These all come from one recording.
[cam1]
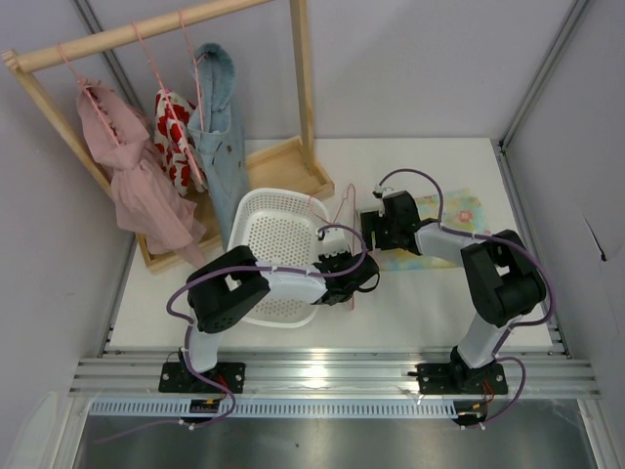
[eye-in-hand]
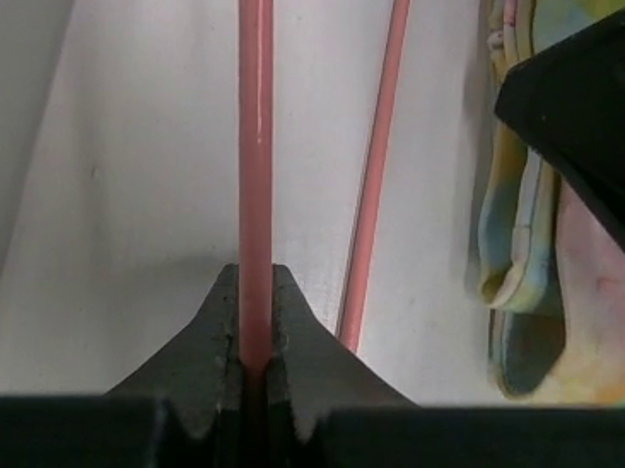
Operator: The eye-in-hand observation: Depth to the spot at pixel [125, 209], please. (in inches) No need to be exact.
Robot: 5in
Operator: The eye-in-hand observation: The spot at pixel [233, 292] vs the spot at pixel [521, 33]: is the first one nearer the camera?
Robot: yes
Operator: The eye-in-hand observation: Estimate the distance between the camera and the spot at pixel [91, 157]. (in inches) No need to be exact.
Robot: 5in
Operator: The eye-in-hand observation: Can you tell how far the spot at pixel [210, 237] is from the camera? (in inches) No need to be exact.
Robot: 6in
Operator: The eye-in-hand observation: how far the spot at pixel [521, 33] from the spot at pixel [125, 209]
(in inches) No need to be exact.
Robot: 4in
